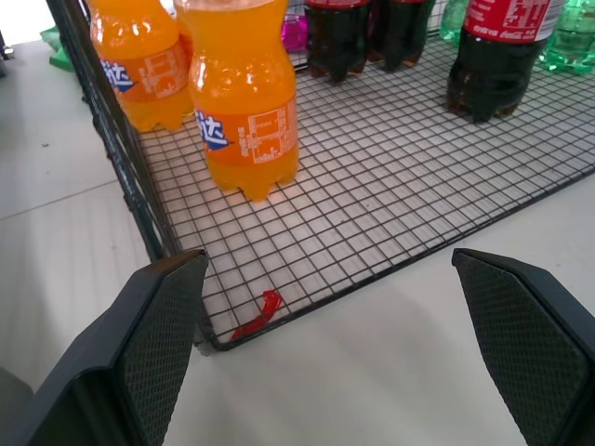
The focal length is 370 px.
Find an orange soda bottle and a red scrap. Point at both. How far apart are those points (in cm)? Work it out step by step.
Orange soda bottle: at (246, 103), depth ≈ 19.4 cm
Red scrap: at (270, 308), depth ≈ 18.8 cm
Gap across the image ≈ 10.8 cm
Depth gap = 19.4 - 18.8 = 0.6 cm
Total distance = √(gap across the image² + depth gap²) = √(10.8² + 0.6²) = 10.8 cm
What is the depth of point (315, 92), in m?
0.35
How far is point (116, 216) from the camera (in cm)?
24.1
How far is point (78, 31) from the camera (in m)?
0.10
